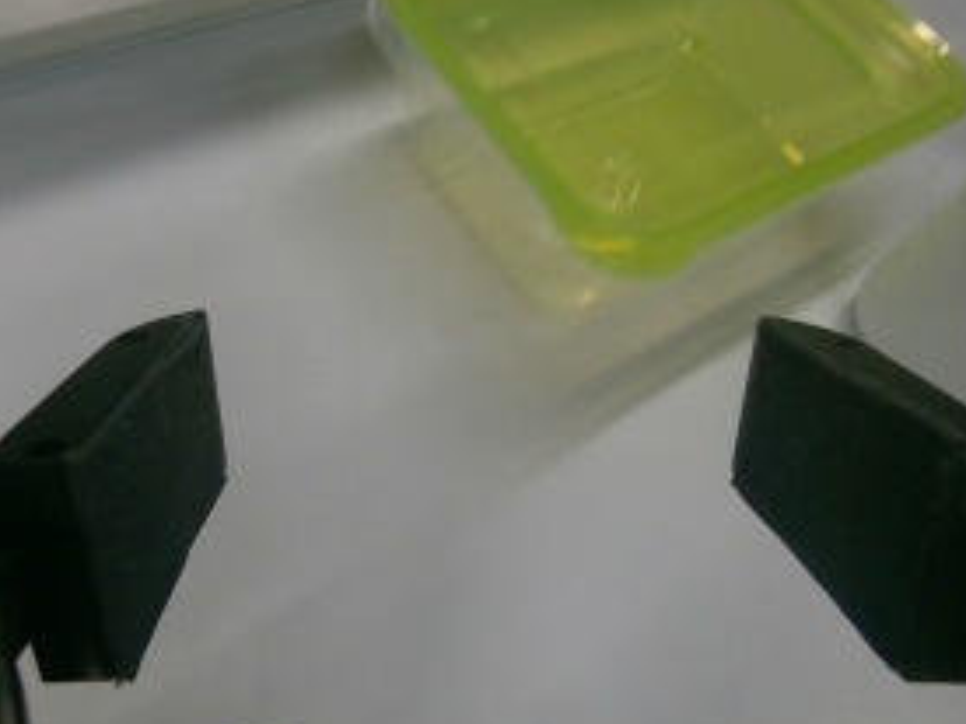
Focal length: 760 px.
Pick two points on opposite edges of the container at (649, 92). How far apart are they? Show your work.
Actual size: about 14.2 cm
Edges: (418, 134), (925, 134)
Size in the image = 925 - 418 = 507 px
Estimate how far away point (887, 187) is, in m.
0.27
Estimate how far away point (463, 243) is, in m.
0.22
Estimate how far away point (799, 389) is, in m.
0.10
